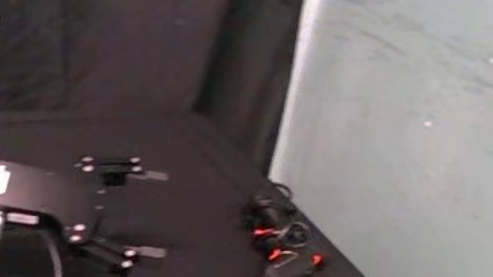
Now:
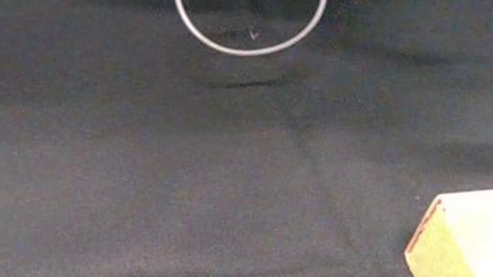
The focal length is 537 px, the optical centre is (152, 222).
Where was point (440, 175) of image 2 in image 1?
out of view
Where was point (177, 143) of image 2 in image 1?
out of view
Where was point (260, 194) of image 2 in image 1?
out of view
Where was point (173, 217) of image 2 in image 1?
out of view
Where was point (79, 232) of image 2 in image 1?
out of view
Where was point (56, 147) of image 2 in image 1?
out of view
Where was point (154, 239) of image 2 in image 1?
out of view
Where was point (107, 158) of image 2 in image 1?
out of view
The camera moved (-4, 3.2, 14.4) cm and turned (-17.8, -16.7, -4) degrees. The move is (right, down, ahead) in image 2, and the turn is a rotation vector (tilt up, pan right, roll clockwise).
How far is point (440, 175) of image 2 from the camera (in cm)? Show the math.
Match in image 1: out of view, so can't triangulate
Depth by eye ~ 27.3 cm
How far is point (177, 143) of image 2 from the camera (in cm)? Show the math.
Match in image 1: out of view, so can't triangulate
Depth by eye ~ 29.0 cm
